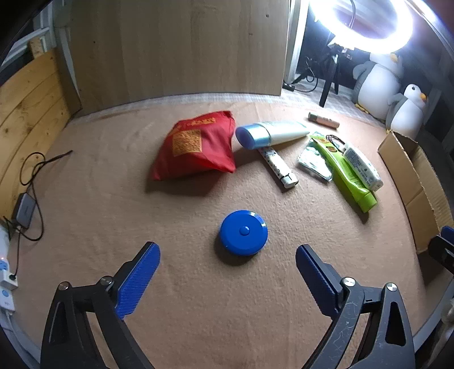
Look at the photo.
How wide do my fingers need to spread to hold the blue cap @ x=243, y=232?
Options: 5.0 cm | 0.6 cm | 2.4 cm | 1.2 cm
5.0 cm
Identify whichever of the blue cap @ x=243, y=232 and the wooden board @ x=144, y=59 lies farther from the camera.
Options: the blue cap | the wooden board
the wooden board
